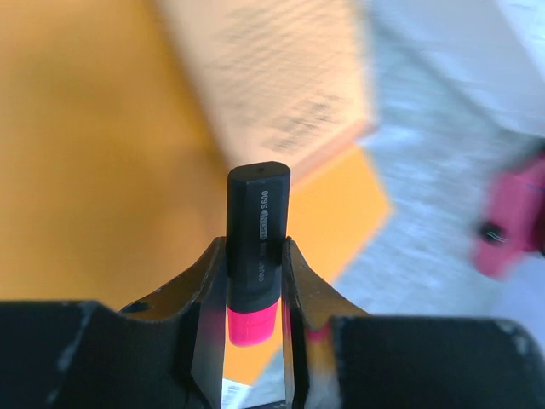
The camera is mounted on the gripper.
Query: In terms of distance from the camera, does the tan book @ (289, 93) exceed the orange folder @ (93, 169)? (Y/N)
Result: Y
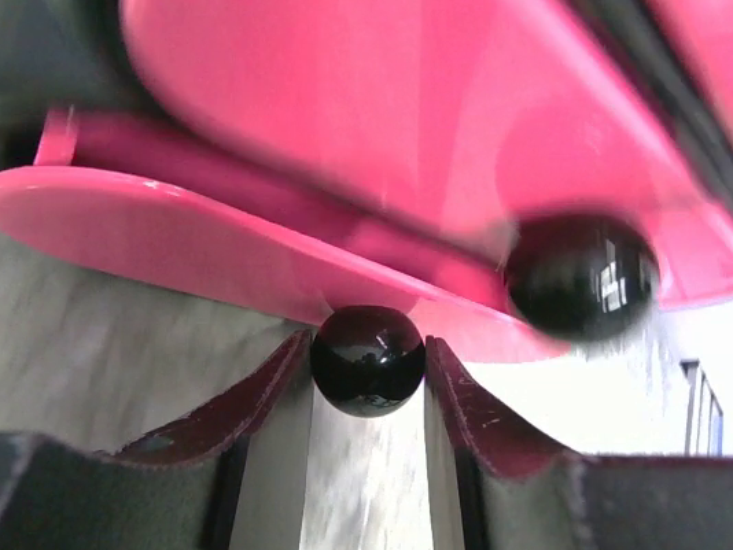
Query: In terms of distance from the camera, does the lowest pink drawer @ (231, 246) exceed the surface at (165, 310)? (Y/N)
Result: N
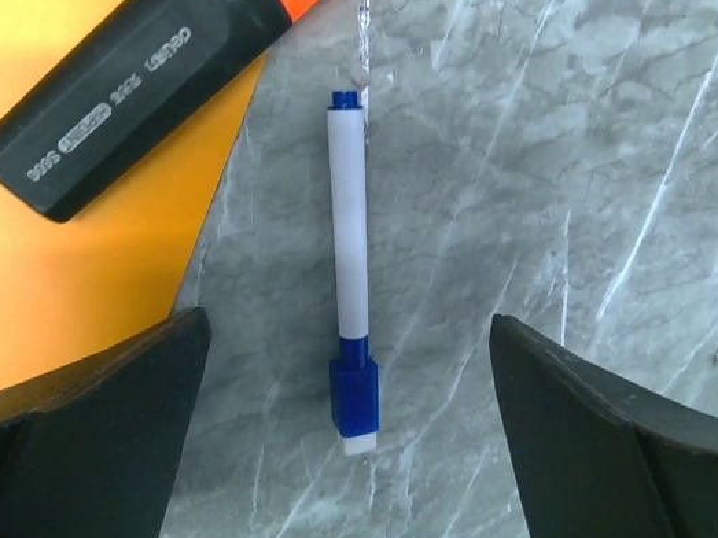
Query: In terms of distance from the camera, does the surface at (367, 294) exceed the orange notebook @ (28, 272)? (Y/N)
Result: Y
